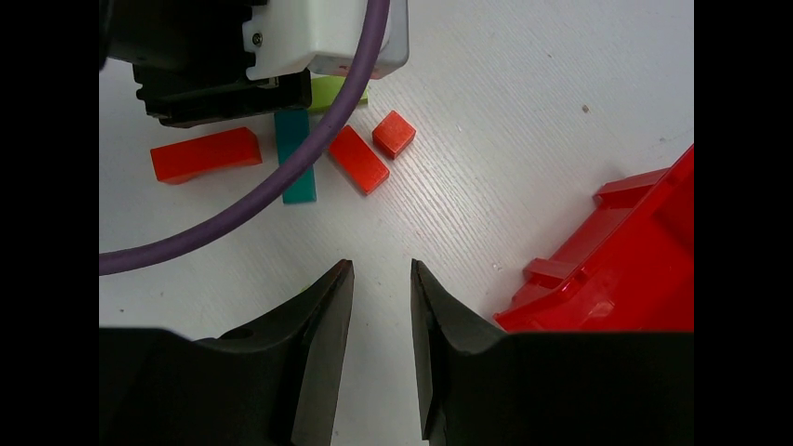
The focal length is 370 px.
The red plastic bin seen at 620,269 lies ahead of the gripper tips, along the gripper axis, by 8.8 centimeters.
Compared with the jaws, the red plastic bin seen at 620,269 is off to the right.
